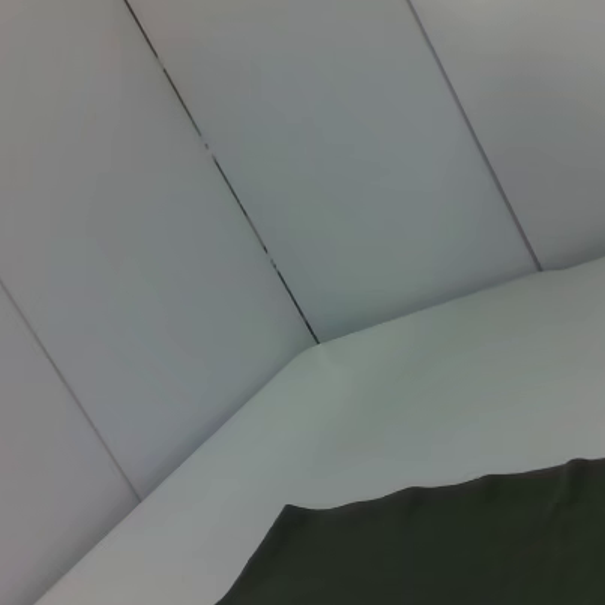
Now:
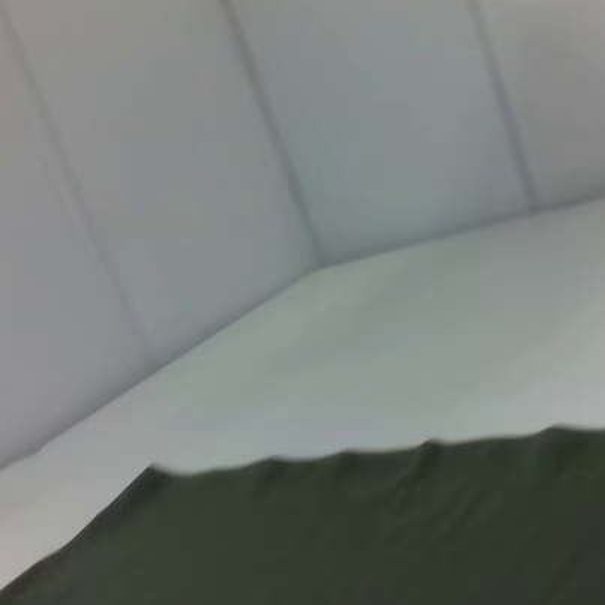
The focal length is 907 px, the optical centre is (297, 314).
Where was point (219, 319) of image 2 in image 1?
[206, 427]
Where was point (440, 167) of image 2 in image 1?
[429, 230]
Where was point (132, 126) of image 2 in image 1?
[79, 233]
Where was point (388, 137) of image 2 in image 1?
[366, 202]
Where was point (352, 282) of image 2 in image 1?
[346, 373]
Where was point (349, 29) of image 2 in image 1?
[306, 90]
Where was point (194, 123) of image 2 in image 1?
[150, 215]
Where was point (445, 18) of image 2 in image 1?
[410, 70]
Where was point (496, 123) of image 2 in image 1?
[484, 179]
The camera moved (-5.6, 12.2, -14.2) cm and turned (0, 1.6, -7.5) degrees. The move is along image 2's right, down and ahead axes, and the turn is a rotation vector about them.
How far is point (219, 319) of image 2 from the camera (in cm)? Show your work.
Match in image 1: (206, 427)
Lens distortion: small
With the camera's turn undone = (206, 427) rotated by (0, -1.6, 7.5) degrees = (166, 413)
Disparity in y = 413 - 319 = 94 px
Pixels from centre = 413 - 314 = 99 px
Depth = (focal length · move down - pixels from centre · move ahead) / disparity = (907 · 12.2 - 99 · (-14.2)) / 94 = (11065.4 - (-1405.8)) / 94 = 12471.2 / 94 = 132.7 cm
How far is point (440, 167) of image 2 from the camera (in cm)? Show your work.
Match in image 1: (429, 230)
Lens distortion: small
With the camera's turn undone = (429, 230) rotated by (0, -1.6, 7.5) degrees = (413, 247)
Disparity in y = 247 - 167 = 80 px
Pixels from centre = 247 - 314 = -67 px
Depth = (focal length · move down - pixels from centre · move ahead) / disparity = (907 · 12.2 - (-67) · (-14.2)) / 80 = (11065.4 - 951.4) / 80 = 10114 / 80 = 126.4 cm
